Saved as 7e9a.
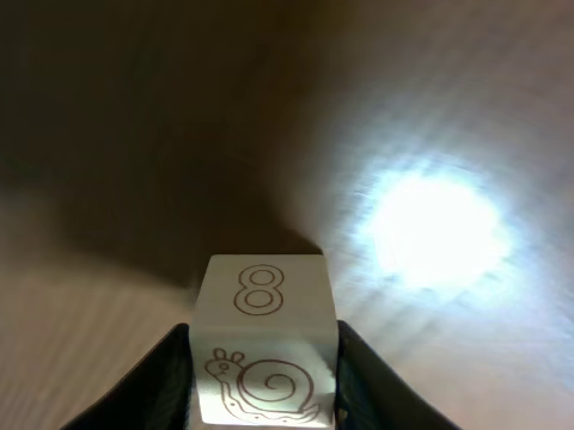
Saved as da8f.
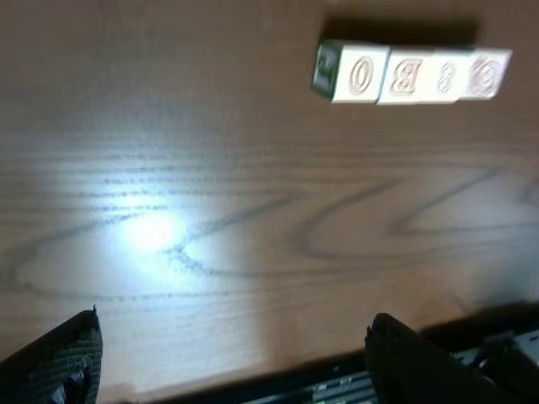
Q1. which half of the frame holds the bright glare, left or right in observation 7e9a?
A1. right

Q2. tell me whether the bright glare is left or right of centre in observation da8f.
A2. left

